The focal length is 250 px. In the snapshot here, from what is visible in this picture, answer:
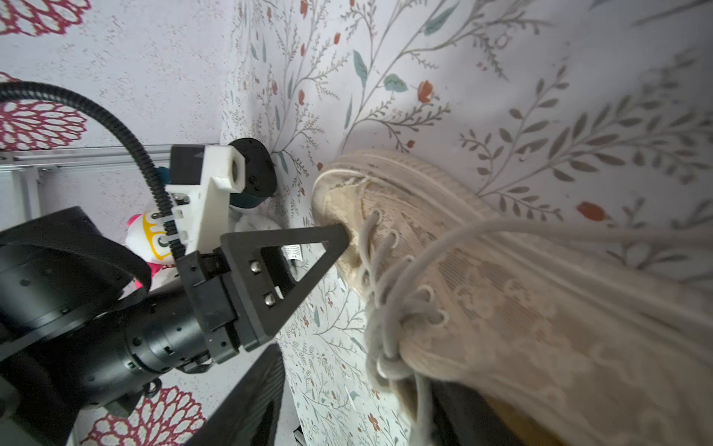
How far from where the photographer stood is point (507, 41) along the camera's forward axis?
116 mm

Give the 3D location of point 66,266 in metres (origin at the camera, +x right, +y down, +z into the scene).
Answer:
(-0.165, 0.026, 0.143)

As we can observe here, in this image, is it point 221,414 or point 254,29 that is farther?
point 254,29

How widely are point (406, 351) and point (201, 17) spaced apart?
0.568 meters

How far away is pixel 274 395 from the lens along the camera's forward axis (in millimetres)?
86

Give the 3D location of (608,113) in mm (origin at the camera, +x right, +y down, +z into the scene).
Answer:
(98, -37, 95)

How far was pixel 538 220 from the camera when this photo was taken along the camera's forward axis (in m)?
0.120

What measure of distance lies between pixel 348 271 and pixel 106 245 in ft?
0.503

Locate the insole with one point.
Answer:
[515,424]

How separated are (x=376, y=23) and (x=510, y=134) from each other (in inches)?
4.74

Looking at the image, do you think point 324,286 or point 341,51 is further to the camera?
point 324,286

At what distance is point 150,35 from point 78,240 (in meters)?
0.447

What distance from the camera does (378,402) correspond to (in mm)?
270

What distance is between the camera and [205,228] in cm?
17.4

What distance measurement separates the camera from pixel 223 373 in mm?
591

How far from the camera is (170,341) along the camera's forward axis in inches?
6.23

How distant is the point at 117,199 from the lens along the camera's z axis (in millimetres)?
595

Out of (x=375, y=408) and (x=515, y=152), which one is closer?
(x=515, y=152)
